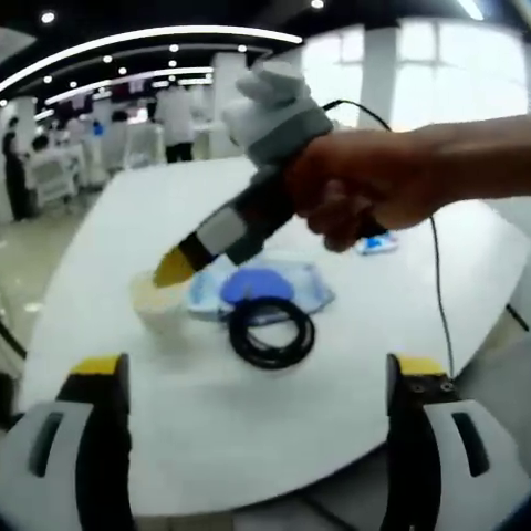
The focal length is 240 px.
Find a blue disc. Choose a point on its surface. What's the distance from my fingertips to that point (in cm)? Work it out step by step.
Where the fingertips would meet: at (250, 350), depth ≈ 12.4 cm
Blue disc: at (249, 282), depth ≈ 35.1 cm
Forward = object depth - fingertip depth = 35.1 - 12.4 = 22.7 cm
Right of the fingertips ≈ -0.5 cm
Down from the fingertips ≈ -1.6 cm
Total distance = sqrt(forward^2 + right^2 + down^2) = sqrt(22.7^2 + (-0.5)^2 + (-1.6)^2) = 22.8 cm
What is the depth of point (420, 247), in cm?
49.6
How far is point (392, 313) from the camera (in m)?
0.321
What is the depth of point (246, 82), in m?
0.121
